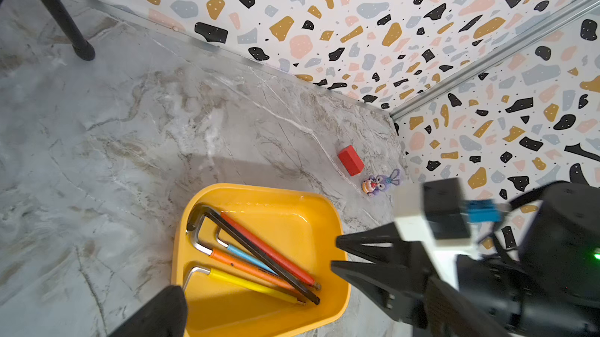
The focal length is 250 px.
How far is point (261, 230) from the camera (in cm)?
37.2
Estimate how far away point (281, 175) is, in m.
0.439
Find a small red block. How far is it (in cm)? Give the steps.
Location: (350, 160)
Edge pixels: (343, 148), (359, 173)
Size in the image = sqrt((359 - 343)^2 + (173 - 148)^2) = 30 px
Real size ≈ 6.3 cm
Distance from the camera = focal length * real size / size in the image = 250 * 6.3 / 30 = 52.5 cm
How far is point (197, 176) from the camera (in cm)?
34.3
